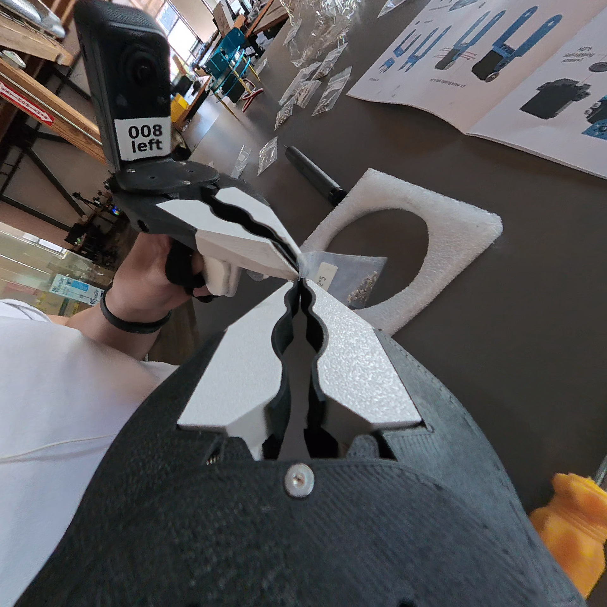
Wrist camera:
lens-to-point at (202, 315) distance (centimeters) = 32.2
measured depth of the point at (253, 132) (centimeters) = 48.8
estimated depth of the point at (415, 256) (centimeters) = 16.9
the point at (58, 126) distance from lens (centimeters) = 264.3
